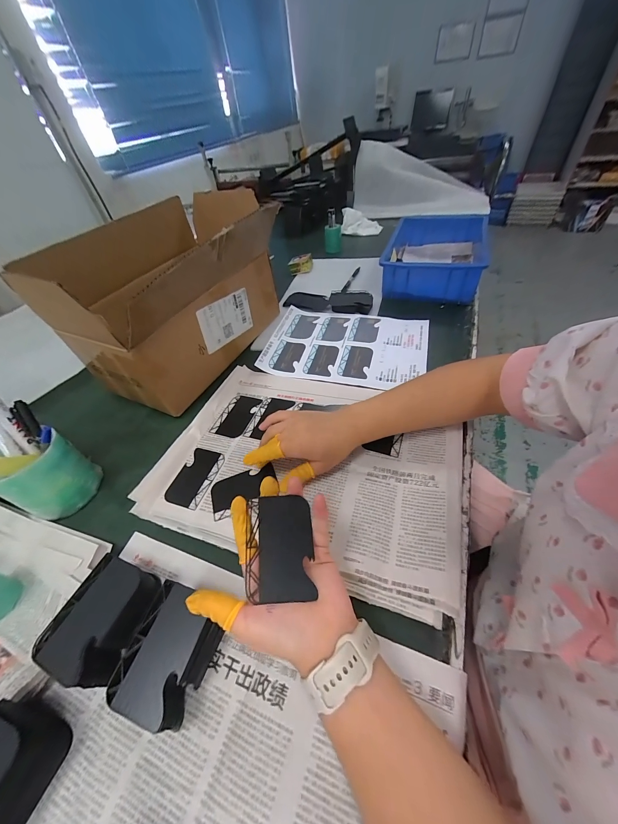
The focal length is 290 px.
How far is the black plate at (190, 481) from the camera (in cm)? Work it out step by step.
Edge pixels: (211, 450), (177, 505)
Real span ~ 8.9 cm
Span in pixels = sqrt((211 - 177)**2 + (505 - 450)**2) = 65 px
Depth = focal length * real span / span in pixels = 290 * 8.9 / 65 = 39.7 cm
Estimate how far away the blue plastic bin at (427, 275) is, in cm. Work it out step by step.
Edge pixels: (379, 259), (488, 259)
Real span ~ 25.9 cm
Span in pixels = 488 - 379 = 109 px
Depth = focal length * real span / span in pixels = 290 * 25.9 / 109 = 68.9 cm
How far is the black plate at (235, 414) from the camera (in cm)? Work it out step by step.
Edge pixels: (249, 397), (225, 436)
Real span ~ 7.5 cm
Span in pixels = sqrt((249 - 225)**2 + (436 - 397)**2) = 46 px
Depth = focal length * real span / span in pixels = 290 * 7.5 / 46 = 47.3 cm
